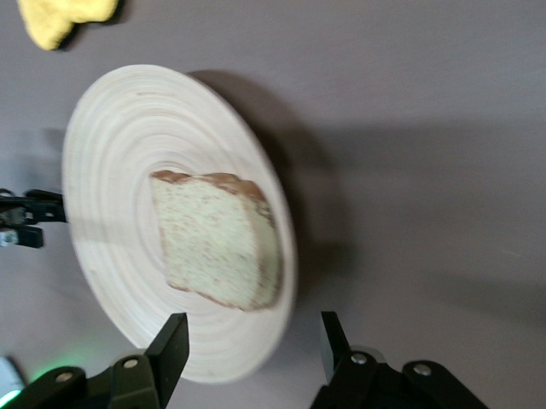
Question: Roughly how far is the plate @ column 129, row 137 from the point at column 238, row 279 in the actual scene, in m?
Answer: 0.177 m.

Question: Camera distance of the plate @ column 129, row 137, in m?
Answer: 0.322 m.

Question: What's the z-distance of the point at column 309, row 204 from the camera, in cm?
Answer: 26.4 cm.

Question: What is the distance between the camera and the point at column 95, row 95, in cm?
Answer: 30.7 cm.

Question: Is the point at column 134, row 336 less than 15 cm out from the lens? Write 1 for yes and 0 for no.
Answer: 0

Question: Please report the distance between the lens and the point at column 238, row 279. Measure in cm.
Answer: 27.4 cm.

